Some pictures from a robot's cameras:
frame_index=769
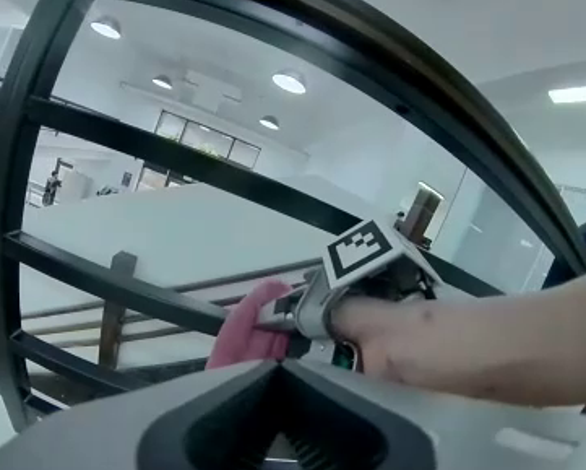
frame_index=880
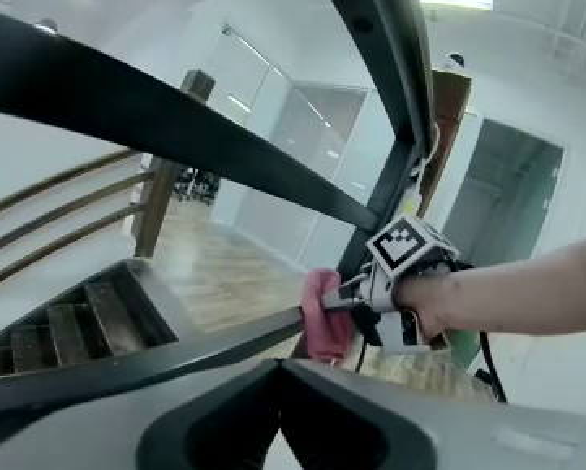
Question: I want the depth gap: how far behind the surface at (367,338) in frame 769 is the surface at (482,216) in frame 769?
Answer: 2.85 metres.

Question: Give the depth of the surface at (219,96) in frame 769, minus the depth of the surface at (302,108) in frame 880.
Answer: 1.92 metres.

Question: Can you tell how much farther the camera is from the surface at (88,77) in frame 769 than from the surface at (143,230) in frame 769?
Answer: 2.33 metres.

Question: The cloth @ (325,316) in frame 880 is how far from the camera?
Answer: 0.38 metres.

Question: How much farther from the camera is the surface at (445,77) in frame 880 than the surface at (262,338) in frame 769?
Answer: 0.23 metres.

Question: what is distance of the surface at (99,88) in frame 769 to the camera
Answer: 4.43 metres.

